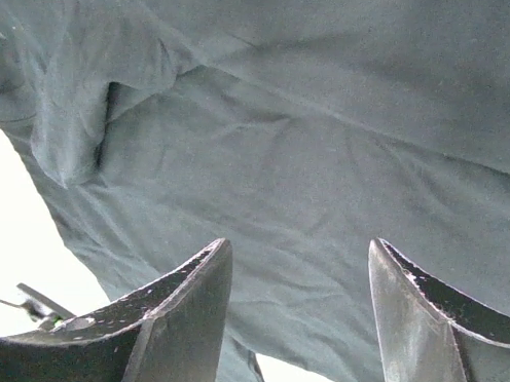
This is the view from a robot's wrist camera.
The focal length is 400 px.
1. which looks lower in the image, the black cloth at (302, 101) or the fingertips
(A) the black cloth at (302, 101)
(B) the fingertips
B
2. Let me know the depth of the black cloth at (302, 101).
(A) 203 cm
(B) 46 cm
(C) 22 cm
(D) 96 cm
C
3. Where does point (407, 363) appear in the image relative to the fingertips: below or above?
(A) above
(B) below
B
